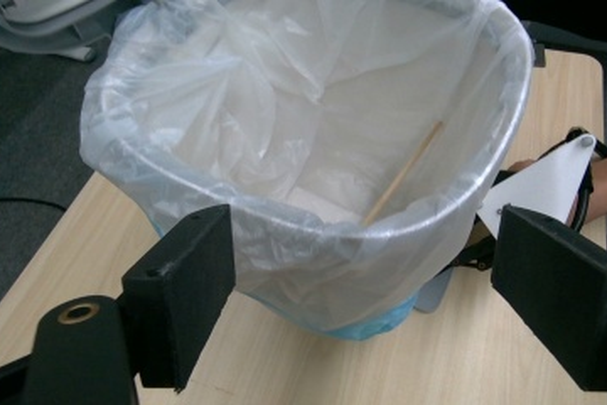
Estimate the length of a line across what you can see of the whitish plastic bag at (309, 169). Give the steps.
True size ≈ 17.8 cm
Endpoints: (96, 169), (496, 169)
Size in the image = 496 − 96 = 400 px
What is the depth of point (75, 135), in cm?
137.4
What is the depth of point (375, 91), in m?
0.302
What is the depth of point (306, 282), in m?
0.176
